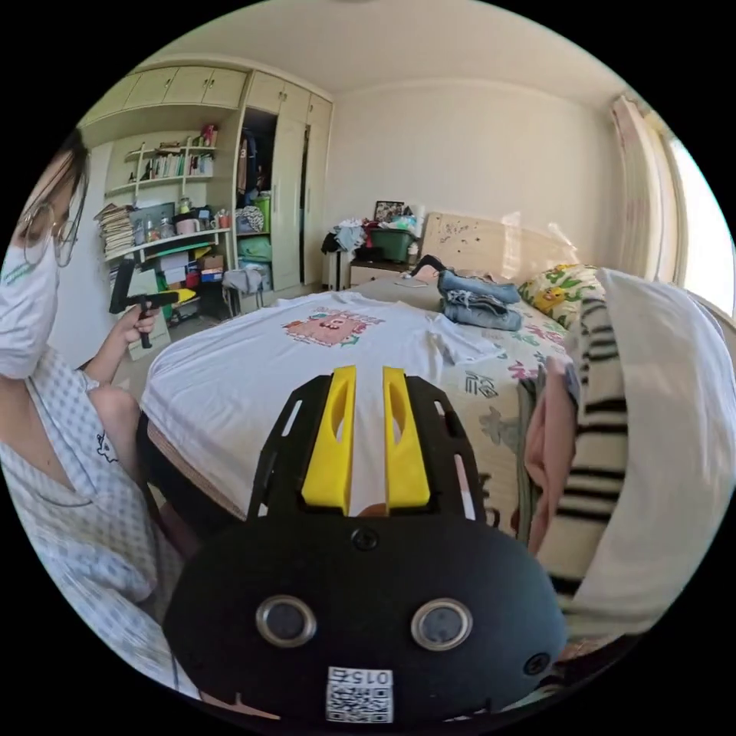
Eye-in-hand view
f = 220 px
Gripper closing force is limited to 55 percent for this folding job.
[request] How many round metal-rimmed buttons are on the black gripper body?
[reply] There are two round metal-rimmed buttons on it.
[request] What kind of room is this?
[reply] It looks like a bedroom, with a bed, a wardrobe and bookshelves.
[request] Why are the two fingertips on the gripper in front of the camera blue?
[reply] They aren't blue; the gripper's two fingertips are yellow.
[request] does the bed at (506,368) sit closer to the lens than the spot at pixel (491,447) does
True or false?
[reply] false
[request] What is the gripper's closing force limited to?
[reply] The closing force is limited to 55 percent.
